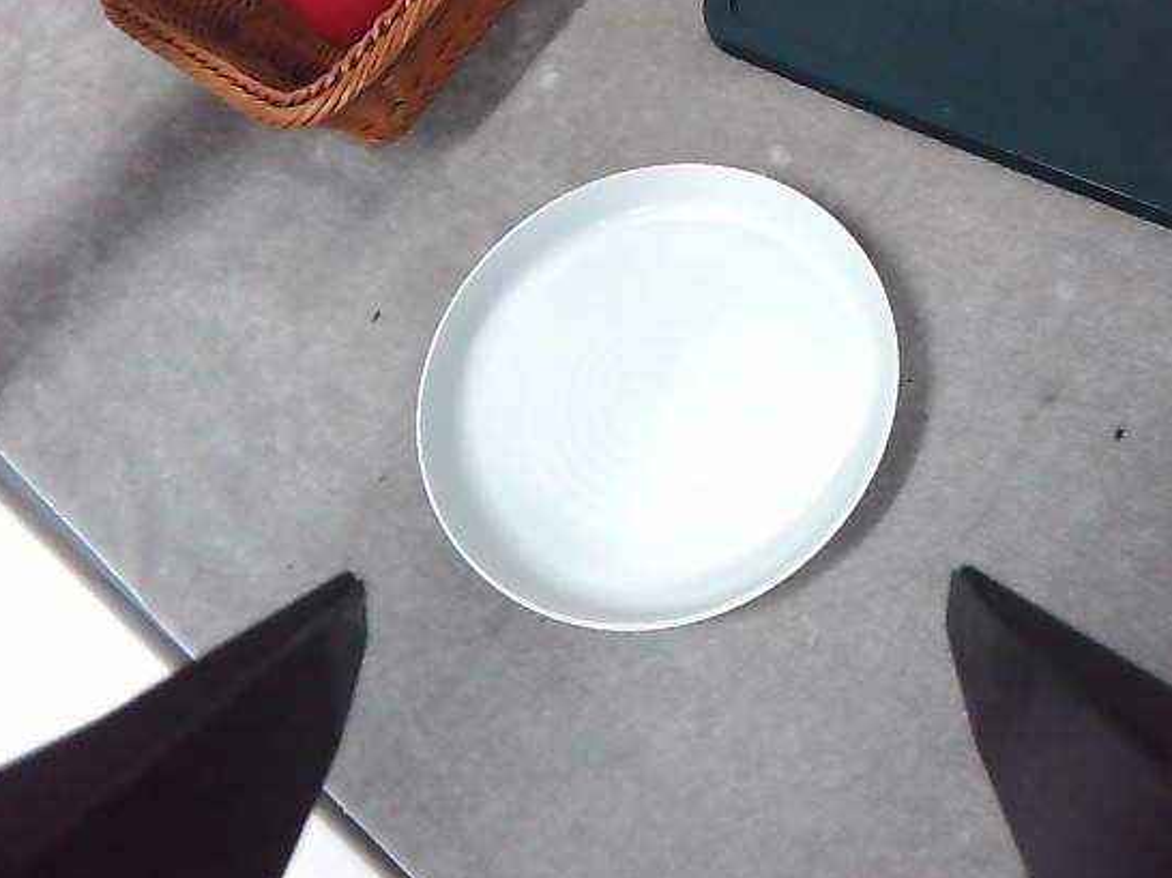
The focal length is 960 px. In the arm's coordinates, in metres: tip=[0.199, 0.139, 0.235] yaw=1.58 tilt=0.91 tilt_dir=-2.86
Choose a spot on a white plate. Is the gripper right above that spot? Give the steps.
White plate: pixel (660, 396)
Going straight down, the gripper lands at: (874, 775)
Offset right in the image ~ -0.066 m
Offset up in the image ~ 0.135 m
Image right, in the arm's axes = (cos(yaw), sin(yaw)) = (cos(1.58), sin(1.58)) = (-0.009, 1.000)
Image up, in the arm's axes = (-sin(yaw), cos(yaw)) = (-1.000, -0.009)
Move = offset right * image right + offset up * image up = -0.066 * (-0.009, 1.000) + 0.135 * (-1.000, -0.009) = (-0.134, -0.067) m
New position = tip + move = (0.199, 0.139) + (-0.134, -0.067) = (0.065, 0.072) m
Length of the move = sqrt((-0.134)**2 + (-0.067)**2) = 0.150 m
Lined up (within 0.02 m)? 0.150 >= 0.02, so no
